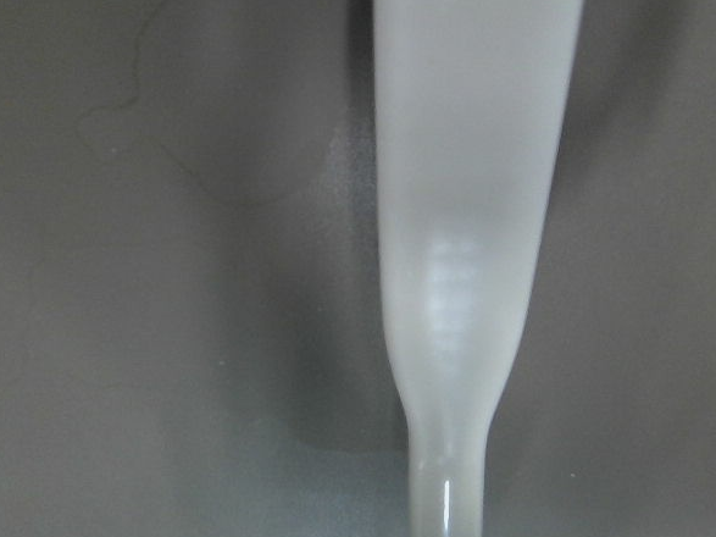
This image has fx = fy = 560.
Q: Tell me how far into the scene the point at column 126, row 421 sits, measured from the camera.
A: approx. 25.1 cm
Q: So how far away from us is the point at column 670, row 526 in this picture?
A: approx. 29.3 cm
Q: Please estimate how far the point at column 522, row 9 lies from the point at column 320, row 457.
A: approx. 20.4 cm
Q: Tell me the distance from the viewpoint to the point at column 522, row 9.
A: approx. 14.4 cm
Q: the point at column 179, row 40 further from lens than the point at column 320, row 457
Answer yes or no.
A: no
